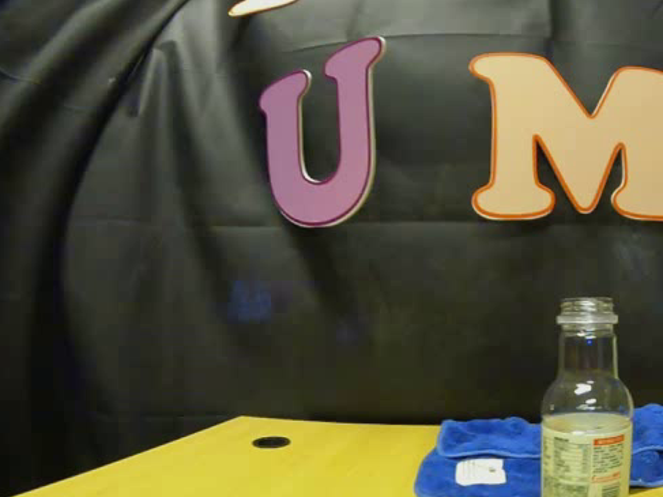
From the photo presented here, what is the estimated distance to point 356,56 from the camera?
1.921 ft

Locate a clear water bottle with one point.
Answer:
[586, 436]

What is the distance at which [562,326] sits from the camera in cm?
23.5

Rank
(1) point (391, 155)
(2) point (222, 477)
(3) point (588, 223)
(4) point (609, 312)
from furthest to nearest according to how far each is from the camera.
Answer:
(1) point (391, 155) > (3) point (588, 223) > (2) point (222, 477) > (4) point (609, 312)

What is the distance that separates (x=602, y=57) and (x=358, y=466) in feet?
2.58

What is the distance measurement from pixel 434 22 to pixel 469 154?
0.33 metres

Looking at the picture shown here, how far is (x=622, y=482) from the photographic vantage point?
185mm

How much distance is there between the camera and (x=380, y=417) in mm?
642

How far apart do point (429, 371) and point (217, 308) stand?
15.16 inches

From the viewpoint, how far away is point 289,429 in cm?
62.7

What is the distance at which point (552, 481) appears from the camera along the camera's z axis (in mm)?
209

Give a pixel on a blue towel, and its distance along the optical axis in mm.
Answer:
[511, 456], 382 mm

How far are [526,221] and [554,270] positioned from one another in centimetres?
9.0

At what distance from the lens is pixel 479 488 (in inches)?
12.90

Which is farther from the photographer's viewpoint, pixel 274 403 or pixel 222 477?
pixel 274 403

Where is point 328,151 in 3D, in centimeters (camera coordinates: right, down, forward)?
(-1.3, -16.9, 67.0)

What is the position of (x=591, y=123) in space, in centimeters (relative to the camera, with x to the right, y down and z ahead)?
(36.0, -23.1, 54.4)

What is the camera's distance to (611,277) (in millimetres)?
515

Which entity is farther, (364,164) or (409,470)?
(364,164)
